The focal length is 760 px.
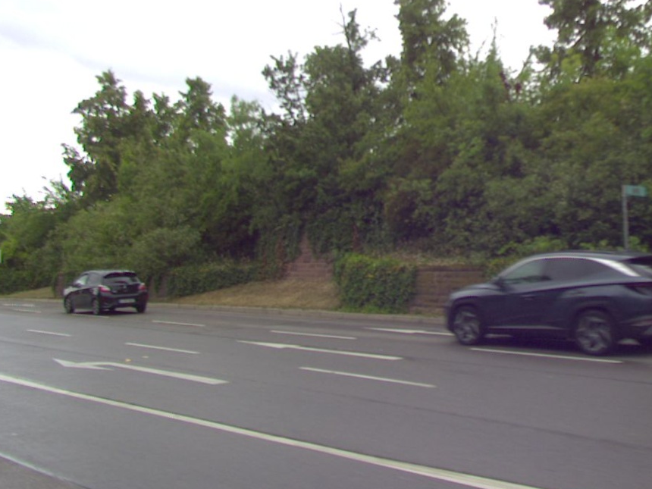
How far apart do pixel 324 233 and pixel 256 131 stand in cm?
470

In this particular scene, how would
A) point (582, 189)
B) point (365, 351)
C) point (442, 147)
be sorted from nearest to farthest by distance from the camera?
point (365, 351) < point (582, 189) < point (442, 147)

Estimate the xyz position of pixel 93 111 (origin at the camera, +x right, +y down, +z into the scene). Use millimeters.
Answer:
(-13810, -7811, 48527)

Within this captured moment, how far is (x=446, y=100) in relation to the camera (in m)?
25.0

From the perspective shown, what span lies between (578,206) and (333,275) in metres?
9.01

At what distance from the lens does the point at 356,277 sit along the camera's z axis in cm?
2150

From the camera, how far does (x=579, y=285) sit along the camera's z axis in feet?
37.4

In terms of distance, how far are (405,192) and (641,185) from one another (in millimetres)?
7965

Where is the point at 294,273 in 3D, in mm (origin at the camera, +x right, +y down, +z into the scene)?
(-1074, 1021, 27813)

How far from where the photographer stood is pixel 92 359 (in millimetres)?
12418

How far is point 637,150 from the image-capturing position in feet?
53.6

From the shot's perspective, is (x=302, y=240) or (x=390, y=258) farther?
(x=302, y=240)

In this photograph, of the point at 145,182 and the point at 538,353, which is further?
the point at 145,182

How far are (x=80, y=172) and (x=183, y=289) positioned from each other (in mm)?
21402

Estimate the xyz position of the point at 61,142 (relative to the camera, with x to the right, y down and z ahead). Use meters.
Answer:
(-15.52, -5.88, 48.09)

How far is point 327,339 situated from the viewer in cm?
1437

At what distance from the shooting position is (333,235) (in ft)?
85.8

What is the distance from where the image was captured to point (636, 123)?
1734 centimetres

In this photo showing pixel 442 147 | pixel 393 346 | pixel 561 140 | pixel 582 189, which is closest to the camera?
pixel 393 346

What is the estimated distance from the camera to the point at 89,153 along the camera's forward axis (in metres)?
50.3

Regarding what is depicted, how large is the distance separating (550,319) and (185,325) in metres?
10.1

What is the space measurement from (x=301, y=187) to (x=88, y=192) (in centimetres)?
2416

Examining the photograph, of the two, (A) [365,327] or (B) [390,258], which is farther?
(B) [390,258]
